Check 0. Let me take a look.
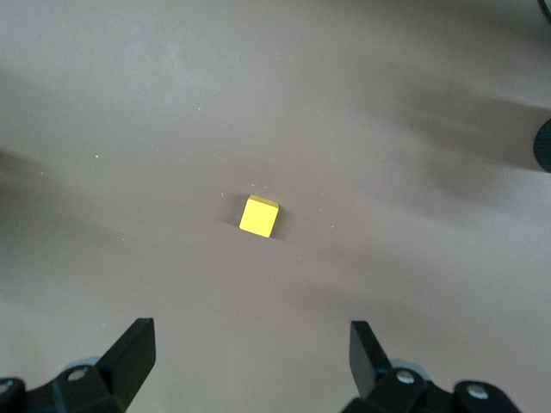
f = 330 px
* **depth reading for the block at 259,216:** 20.2 inches
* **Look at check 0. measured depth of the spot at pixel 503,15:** 19.7 inches
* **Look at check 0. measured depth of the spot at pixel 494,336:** 23.2 inches
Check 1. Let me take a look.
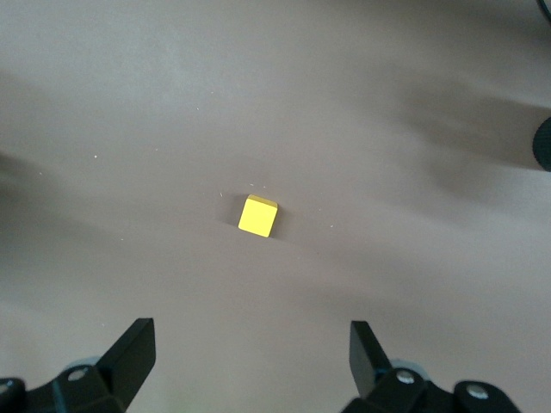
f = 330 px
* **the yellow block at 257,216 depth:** 20.2 inches
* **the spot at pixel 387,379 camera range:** 4.1 inches
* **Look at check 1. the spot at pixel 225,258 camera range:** 22.8 inches
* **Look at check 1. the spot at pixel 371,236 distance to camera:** 22.2 inches
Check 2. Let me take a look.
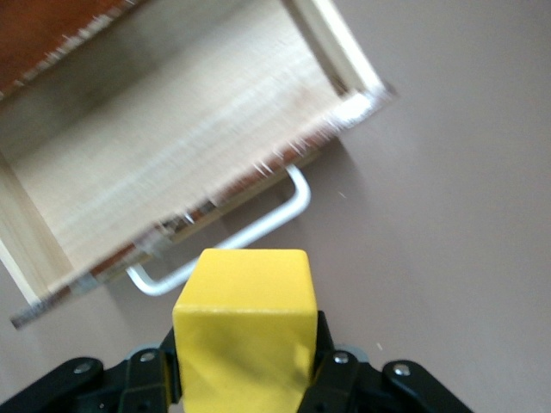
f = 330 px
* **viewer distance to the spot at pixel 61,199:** 12.4 inches
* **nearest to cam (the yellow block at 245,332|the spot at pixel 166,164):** The yellow block at 245,332
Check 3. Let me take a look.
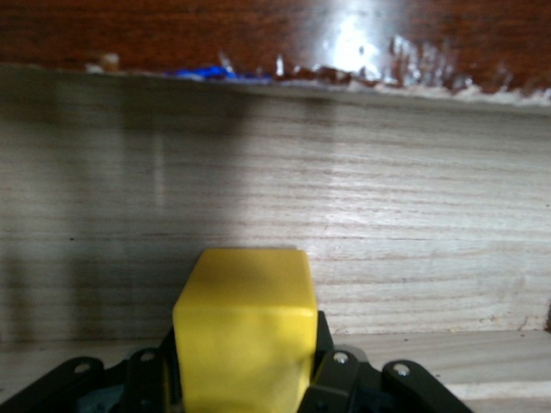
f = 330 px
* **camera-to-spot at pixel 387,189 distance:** 6.5 inches
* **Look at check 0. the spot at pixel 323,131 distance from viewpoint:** 21.2 inches
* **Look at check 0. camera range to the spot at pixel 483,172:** 21.3 inches
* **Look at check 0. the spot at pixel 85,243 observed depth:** 23.0 inches
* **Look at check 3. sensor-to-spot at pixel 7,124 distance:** 5.5 inches
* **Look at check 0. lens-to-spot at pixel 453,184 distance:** 21.5 inches
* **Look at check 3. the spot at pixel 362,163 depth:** 6.3 inches
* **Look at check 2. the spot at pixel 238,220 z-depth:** 16.6 inches
